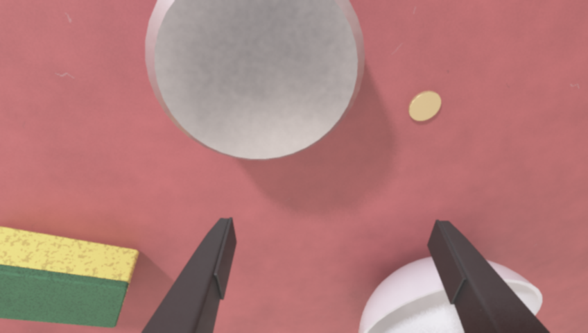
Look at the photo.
(1) Does the bowl at pixel 430,306 or the coin at pixel 424,105 sit farther from the camera?
Solution: The bowl, I'd say.
(2) Tell me how much more distant the sponge at pixel 62,279 is than the can at pixel 255,71.
Solution: About 0.071 m further away.
(3) Is pixel 510,52 nearer the camera than pixel 315,69 is? (yes/no)
Solution: No.
(4) the depth at pixel 313,60?
Solution: 0.120 m from the camera.
